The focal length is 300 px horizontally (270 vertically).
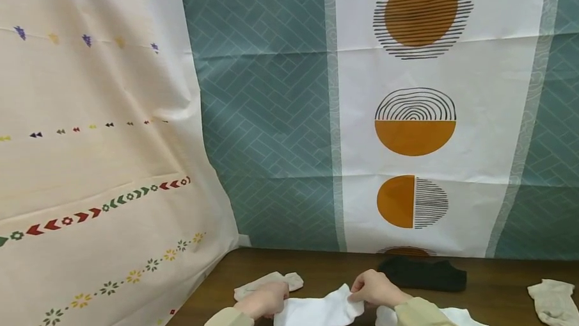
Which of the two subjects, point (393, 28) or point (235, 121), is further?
point (235, 121)

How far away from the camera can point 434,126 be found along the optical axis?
1.809 feet

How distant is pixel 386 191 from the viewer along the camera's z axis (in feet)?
2.075

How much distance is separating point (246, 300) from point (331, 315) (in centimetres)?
17.5

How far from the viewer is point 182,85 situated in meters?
0.620

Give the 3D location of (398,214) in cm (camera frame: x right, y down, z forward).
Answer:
(24.3, 12.9, 64.3)

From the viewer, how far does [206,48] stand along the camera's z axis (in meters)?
0.617

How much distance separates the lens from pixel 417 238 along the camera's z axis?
658mm

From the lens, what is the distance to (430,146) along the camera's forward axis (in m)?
0.564

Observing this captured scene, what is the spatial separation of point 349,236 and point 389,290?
0.875 ft

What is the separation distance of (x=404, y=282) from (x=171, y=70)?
645 millimetres

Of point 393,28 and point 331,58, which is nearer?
point 393,28

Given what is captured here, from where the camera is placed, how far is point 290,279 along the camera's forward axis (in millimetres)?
650

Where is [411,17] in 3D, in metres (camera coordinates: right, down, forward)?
(0.209, -0.277, 0.517)

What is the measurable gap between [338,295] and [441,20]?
0.572 meters

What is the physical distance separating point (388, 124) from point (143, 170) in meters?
0.484

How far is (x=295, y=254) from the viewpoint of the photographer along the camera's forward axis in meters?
0.778

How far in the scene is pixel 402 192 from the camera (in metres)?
0.618

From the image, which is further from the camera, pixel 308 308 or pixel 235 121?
pixel 235 121

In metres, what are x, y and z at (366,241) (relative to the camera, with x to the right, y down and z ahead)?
(0.184, 0.209, 0.695)

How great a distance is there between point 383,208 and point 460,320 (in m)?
0.274
